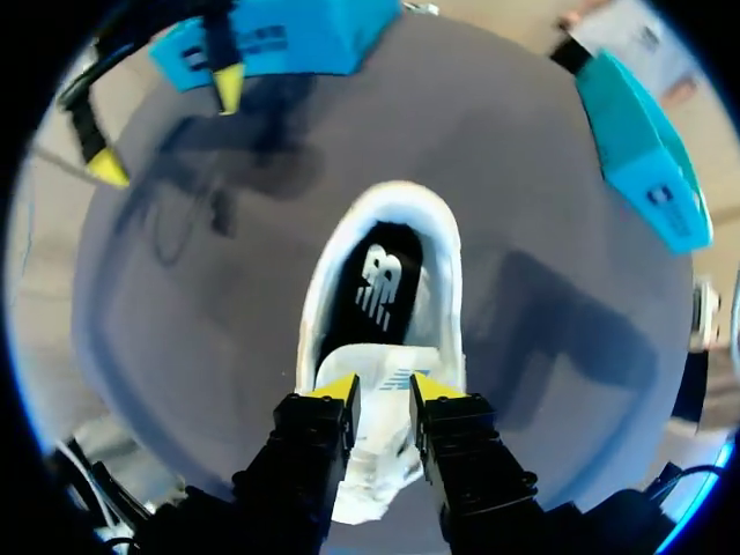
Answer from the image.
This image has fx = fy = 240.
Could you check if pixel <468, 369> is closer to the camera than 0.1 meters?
No
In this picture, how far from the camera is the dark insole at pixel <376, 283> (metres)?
0.18
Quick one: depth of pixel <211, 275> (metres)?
0.21
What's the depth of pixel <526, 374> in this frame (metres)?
0.22
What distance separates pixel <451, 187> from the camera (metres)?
0.22
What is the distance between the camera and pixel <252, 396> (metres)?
0.20
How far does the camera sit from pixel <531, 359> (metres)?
0.22
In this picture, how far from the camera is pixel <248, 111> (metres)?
0.22
